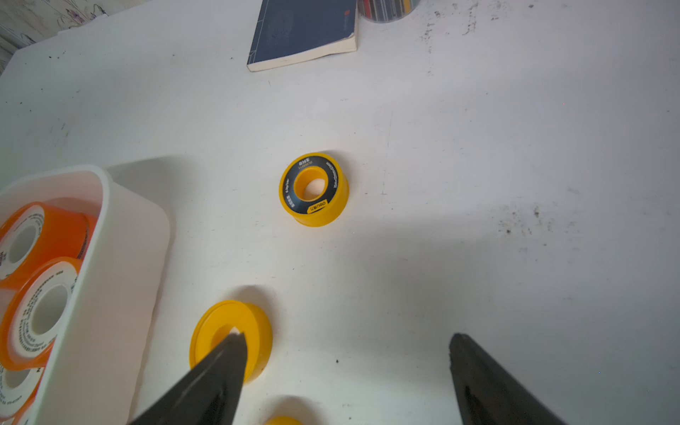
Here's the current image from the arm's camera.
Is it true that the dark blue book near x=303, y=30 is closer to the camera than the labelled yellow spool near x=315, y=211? no
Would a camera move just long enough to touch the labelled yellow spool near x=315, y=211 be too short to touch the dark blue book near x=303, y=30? yes
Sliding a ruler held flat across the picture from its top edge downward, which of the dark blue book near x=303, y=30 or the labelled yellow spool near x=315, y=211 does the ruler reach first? the dark blue book
